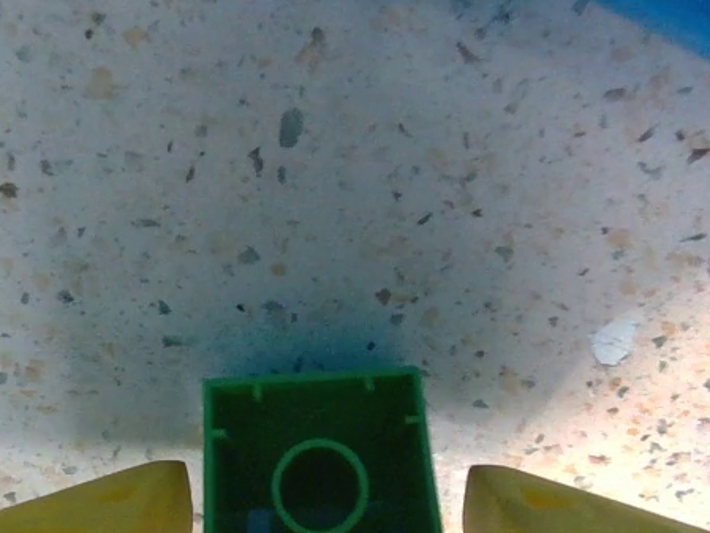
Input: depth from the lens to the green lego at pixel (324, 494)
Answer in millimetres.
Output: 92 millimetres
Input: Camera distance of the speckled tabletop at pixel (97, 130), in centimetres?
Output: 8.3 centimetres
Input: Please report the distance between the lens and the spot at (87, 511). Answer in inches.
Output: 2.8 inches
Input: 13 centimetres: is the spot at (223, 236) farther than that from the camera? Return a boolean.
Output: false
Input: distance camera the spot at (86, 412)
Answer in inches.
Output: 3.8 inches
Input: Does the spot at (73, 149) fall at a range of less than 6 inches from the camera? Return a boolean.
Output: true
